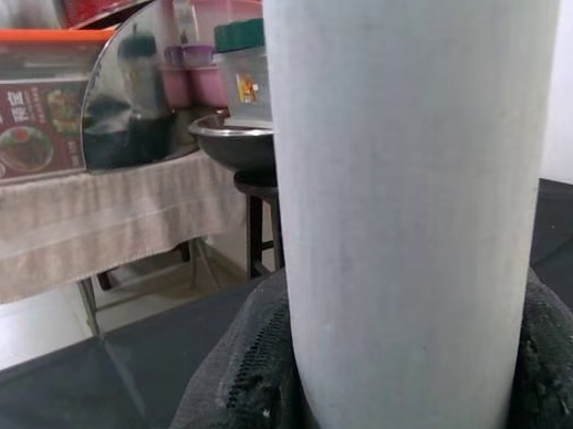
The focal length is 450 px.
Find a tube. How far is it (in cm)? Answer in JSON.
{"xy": [407, 186], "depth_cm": 5.1}
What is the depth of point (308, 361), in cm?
6.2
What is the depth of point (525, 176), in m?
0.055
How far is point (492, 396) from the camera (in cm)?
6.1
